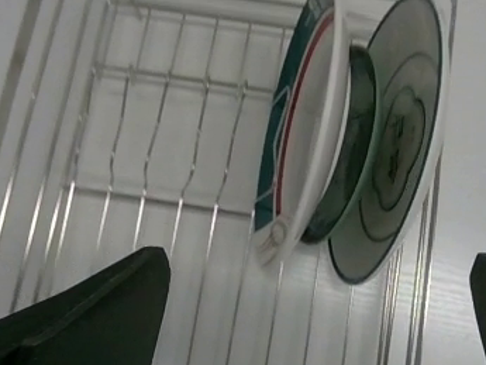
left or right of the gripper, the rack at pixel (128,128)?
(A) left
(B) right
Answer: A
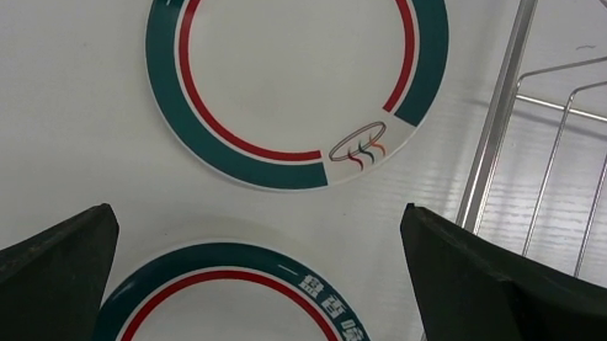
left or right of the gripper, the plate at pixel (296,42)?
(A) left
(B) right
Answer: B
